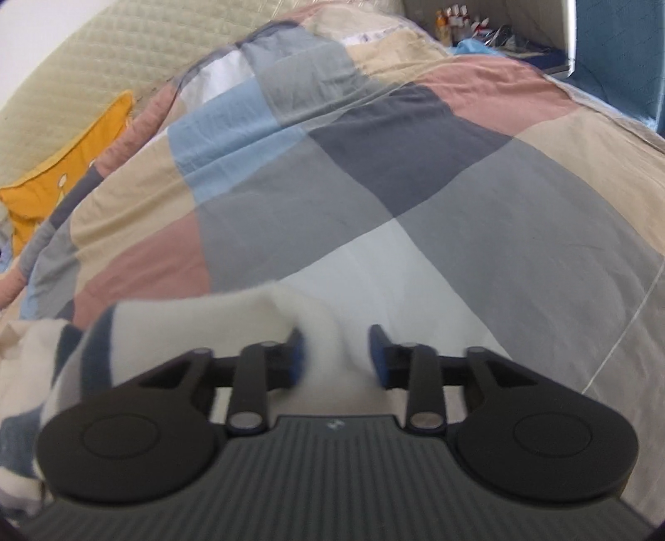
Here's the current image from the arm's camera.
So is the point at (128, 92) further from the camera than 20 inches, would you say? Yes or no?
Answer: Yes
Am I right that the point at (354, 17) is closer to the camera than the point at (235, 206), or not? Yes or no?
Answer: No
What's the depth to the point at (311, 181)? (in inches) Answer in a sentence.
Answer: Its depth is about 12.2 inches.
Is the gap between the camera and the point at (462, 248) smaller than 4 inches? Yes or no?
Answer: No
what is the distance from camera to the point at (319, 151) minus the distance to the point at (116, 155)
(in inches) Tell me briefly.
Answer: Something like -6.4 inches.
